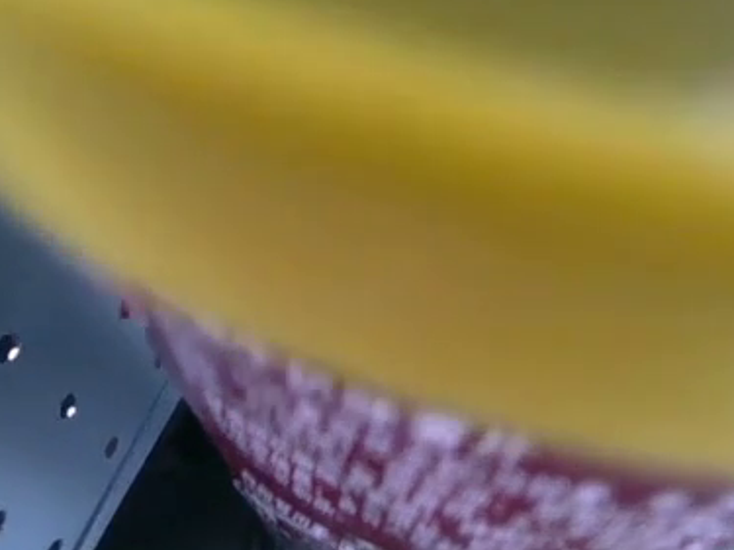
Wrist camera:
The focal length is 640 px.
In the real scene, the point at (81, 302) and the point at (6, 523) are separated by 4cm, point to point.
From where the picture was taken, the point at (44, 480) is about 13cm away.
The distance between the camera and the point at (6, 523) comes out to 12cm.
